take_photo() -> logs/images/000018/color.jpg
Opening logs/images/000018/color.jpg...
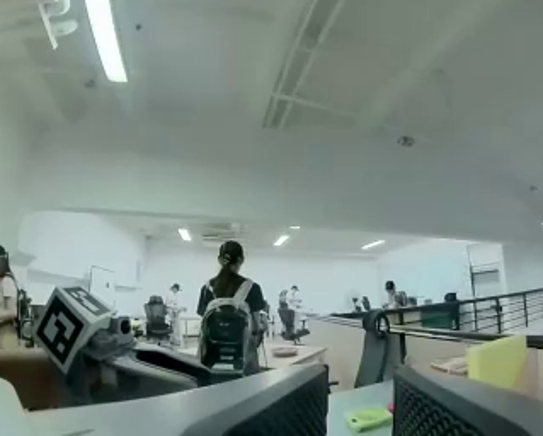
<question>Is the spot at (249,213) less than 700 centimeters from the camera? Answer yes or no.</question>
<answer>yes</answer>
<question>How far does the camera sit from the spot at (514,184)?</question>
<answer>355 centimeters</answer>
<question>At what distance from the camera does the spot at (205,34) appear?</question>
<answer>229 centimeters</answer>
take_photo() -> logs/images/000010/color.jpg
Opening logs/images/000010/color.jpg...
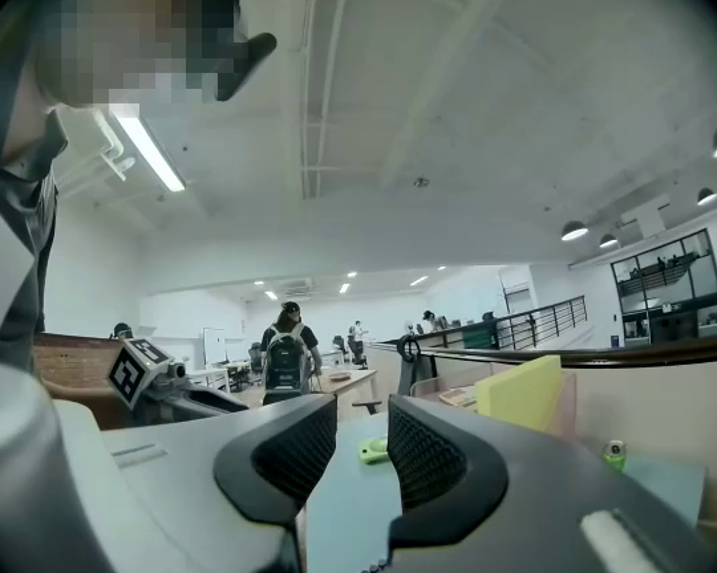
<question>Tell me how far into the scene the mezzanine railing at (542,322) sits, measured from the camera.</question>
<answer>392 centimeters</answer>
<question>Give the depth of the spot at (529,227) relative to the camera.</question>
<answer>380 centimeters</answer>
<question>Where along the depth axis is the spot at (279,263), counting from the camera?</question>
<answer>282 centimeters</answer>
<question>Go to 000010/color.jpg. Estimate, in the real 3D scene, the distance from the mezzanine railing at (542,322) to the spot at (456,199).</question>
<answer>384 centimeters</answer>
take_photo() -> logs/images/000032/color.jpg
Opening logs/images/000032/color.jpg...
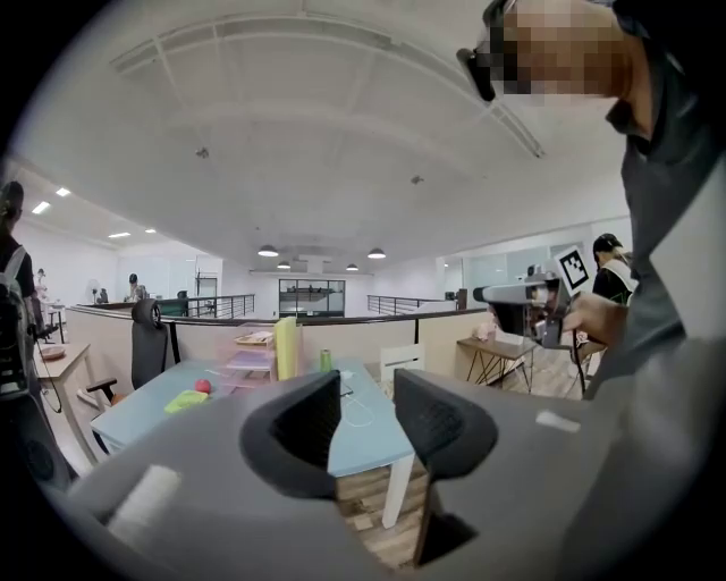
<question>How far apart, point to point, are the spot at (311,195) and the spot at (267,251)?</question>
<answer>176 centimeters</answer>
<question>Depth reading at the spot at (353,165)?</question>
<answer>278 centimeters</answer>
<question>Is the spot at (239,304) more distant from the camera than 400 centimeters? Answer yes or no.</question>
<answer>yes</answer>
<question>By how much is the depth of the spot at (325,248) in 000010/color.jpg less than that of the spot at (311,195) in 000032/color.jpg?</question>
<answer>65 centimeters</answer>
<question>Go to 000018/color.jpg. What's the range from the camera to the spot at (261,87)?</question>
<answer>270 centimeters</answer>
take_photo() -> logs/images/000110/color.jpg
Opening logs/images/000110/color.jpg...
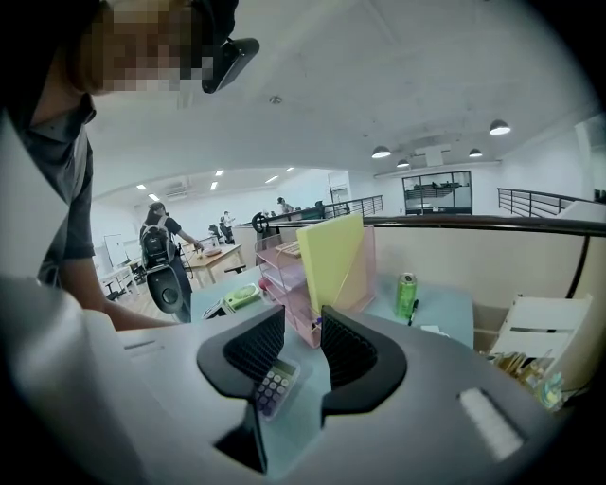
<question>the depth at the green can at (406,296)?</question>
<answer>34 centimeters</answer>
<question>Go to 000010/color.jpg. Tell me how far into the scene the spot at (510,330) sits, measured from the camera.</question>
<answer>395 centimeters</answer>
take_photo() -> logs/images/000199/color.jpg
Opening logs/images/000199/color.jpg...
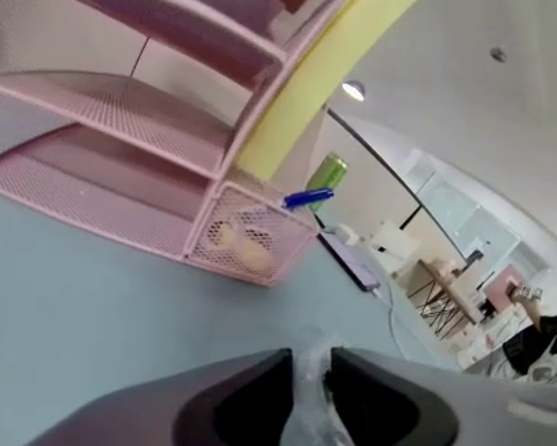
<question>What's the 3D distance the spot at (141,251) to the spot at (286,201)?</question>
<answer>13 centimeters</answer>
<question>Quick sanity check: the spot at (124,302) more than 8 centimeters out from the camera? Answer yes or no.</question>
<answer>yes</answer>
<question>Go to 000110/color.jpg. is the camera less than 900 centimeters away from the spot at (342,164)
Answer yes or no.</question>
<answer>yes</answer>
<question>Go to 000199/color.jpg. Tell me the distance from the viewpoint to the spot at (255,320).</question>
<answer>16 centimeters</answer>
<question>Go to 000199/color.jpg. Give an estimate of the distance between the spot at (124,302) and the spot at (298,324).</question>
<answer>14 centimeters</answer>
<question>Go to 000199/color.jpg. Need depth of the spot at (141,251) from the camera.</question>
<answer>15 centimeters</answer>
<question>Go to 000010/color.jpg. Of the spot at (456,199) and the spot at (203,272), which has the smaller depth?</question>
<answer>the spot at (203,272)</answer>
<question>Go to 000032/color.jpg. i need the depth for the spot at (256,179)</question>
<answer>282 centimeters</answer>
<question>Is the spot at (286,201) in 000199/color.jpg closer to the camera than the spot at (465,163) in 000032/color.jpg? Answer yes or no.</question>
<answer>yes</answer>
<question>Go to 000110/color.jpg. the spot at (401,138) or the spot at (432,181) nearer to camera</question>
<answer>the spot at (401,138)</answer>
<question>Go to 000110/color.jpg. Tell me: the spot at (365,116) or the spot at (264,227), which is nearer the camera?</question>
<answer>the spot at (264,227)</answer>
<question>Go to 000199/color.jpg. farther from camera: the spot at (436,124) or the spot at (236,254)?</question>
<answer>the spot at (436,124)</answer>
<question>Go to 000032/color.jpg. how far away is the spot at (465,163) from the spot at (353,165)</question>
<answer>211 centimeters</answer>
